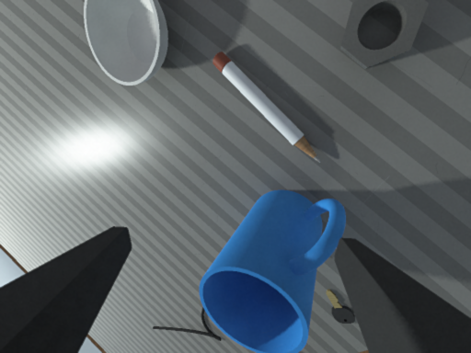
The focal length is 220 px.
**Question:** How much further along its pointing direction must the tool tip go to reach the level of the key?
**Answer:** 0.079 meters

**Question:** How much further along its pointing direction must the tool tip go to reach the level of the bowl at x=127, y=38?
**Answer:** 0.180 meters

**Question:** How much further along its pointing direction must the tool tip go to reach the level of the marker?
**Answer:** 0.114 meters

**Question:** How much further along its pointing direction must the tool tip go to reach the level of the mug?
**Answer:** 0.019 meters

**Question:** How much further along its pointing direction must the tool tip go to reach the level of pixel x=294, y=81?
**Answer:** 0.118 meters

